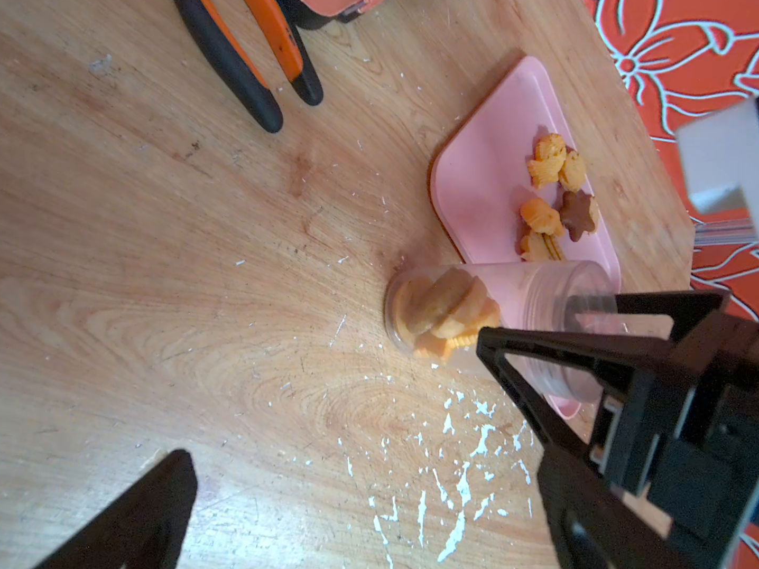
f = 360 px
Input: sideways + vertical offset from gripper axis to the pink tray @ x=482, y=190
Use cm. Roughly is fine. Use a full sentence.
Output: Aligning the claw with the pink tray @ x=482, y=190 in the gripper's own frame takes 11 centimeters right and 0 centimeters up.
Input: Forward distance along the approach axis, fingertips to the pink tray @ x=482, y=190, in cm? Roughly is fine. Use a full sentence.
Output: The along-axis distance from the fingertips to the pink tray @ x=482, y=190 works out to 25 centimeters.
